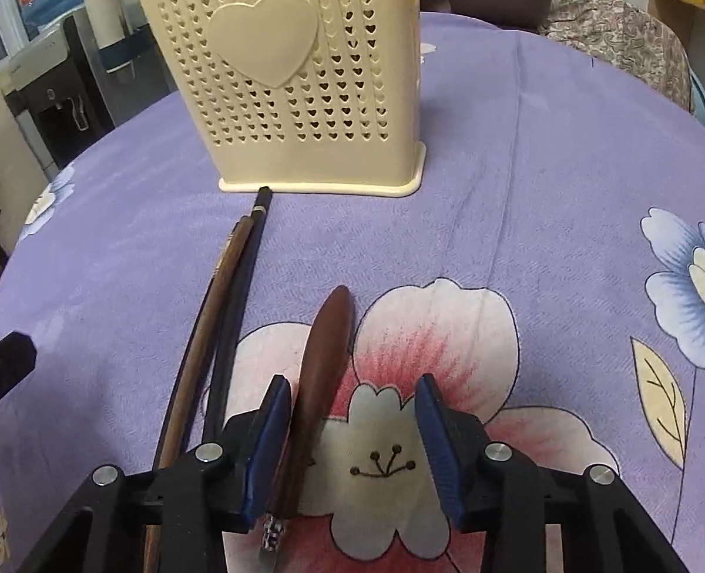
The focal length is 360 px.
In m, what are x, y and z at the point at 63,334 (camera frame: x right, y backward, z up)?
(-0.177, -0.168, -0.028)

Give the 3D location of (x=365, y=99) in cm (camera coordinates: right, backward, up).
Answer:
(0.6, -15.6, 8.9)

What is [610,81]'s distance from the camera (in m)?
0.294

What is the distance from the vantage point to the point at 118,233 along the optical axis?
219 millimetres

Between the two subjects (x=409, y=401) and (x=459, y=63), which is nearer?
(x=409, y=401)

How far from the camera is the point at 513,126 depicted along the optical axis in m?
0.235

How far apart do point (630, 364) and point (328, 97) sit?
187 mm

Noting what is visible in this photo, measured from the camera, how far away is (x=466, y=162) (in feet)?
0.694

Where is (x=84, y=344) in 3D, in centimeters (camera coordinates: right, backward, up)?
(-15.2, -16.2, -3.2)

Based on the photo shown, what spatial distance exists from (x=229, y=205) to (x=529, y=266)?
0.175 metres

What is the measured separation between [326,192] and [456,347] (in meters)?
0.119

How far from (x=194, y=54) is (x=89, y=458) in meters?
0.204

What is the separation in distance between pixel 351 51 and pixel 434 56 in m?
0.288

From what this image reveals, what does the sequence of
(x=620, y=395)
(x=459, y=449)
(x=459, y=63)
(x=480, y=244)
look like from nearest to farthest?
(x=459, y=449)
(x=620, y=395)
(x=480, y=244)
(x=459, y=63)

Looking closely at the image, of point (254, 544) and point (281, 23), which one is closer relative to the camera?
point (254, 544)

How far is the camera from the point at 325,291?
0.163 meters

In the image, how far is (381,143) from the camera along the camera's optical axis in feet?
0.575

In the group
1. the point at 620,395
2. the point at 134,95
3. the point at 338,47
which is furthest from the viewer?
the point at 134,95

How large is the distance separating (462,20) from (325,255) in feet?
1.707

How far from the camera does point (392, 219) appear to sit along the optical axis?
0.609ft

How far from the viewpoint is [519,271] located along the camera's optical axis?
155 mm

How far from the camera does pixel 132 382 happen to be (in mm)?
144

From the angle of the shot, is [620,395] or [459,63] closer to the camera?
[620,395]
